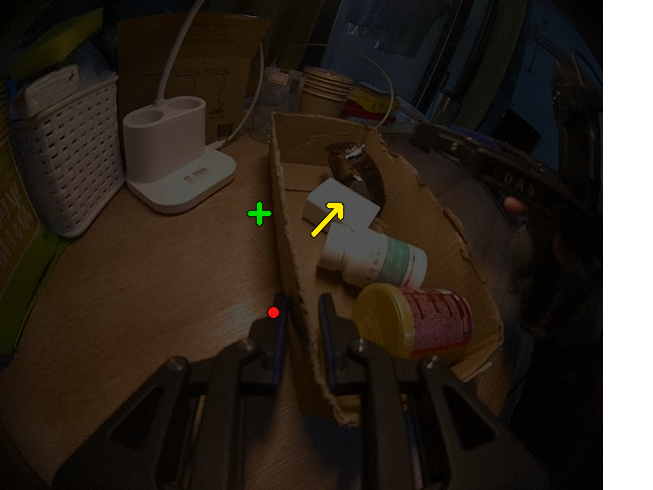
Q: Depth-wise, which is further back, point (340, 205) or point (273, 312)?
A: point (340, 205)
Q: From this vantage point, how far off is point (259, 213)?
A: 0.208 metres
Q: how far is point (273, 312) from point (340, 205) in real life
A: 0.118 metres
